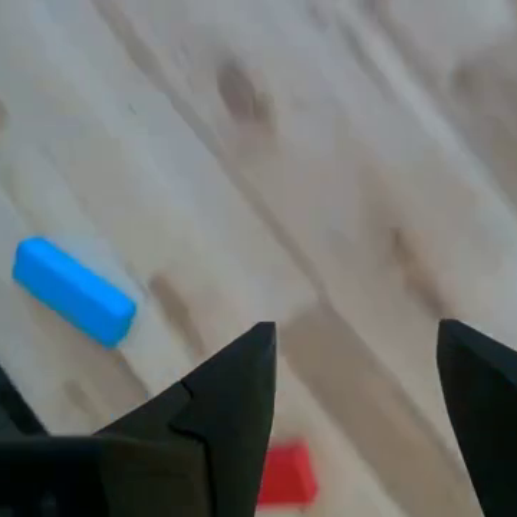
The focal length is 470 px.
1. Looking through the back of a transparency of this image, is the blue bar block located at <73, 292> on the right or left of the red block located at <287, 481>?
right
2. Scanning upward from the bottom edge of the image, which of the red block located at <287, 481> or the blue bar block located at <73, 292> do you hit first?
the red block
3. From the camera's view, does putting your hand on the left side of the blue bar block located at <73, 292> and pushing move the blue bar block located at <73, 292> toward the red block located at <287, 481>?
yes
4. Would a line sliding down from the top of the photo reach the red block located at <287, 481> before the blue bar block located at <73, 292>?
no
